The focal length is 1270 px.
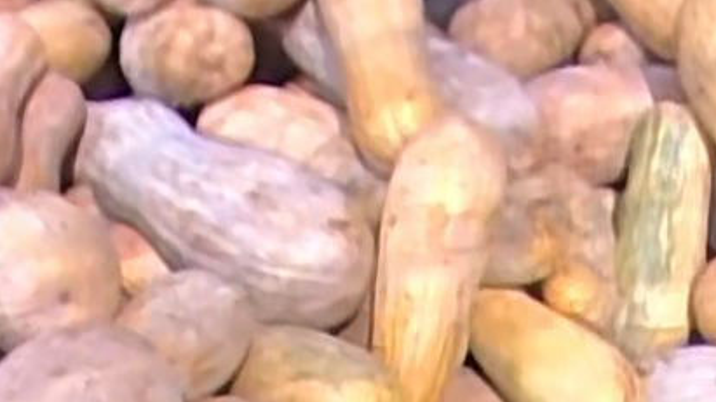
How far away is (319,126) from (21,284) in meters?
0.526

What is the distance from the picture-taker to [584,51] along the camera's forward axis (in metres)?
1.875

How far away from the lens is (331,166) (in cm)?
151.7

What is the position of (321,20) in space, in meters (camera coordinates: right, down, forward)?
(-0.044, -0.218, 1.532)

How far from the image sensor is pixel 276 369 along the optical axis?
1295 mm

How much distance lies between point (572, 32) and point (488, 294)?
508mm

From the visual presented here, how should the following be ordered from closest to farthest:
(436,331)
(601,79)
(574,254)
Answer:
1. (436,331)
2. (574,254)
3. (601,79)

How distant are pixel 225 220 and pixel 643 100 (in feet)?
2.274

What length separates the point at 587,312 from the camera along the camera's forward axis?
60.58 inches

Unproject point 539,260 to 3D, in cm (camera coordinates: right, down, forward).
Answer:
(21.0, 6.9, 147.7)

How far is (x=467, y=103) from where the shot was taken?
5.306ft

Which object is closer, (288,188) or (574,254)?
(288,188)

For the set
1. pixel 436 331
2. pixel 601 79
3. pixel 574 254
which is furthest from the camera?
pixel 601 79

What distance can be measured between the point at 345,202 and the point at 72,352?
466 mm

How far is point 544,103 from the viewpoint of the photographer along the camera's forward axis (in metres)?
1.758

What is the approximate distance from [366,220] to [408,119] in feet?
0.400

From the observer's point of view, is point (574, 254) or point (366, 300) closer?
point (366, 300)

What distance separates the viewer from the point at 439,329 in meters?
1.348

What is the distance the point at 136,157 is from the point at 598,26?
0.793 m

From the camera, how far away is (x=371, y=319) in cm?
138.5

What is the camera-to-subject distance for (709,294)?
62.52 inches

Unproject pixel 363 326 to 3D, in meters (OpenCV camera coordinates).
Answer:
(0.006, 0.138, 1.392)
